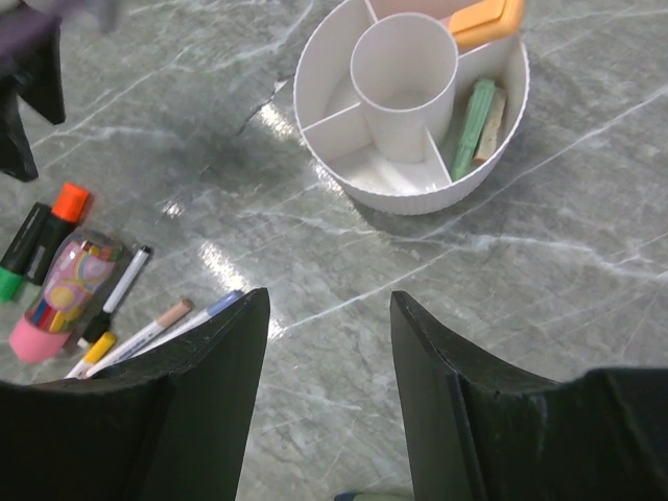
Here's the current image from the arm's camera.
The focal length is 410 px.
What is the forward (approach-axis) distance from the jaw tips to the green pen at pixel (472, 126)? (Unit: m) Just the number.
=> 0.169
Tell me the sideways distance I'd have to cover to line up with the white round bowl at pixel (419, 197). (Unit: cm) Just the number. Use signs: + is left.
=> -5.3
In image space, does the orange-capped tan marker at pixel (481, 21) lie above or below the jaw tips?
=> Above
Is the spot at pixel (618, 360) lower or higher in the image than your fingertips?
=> Lower
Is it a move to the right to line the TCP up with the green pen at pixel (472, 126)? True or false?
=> True
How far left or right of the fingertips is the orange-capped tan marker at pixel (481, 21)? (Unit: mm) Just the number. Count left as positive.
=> -88
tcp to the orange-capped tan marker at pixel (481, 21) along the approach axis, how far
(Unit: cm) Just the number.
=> 18.0
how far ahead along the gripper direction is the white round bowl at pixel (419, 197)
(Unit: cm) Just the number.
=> 11.0
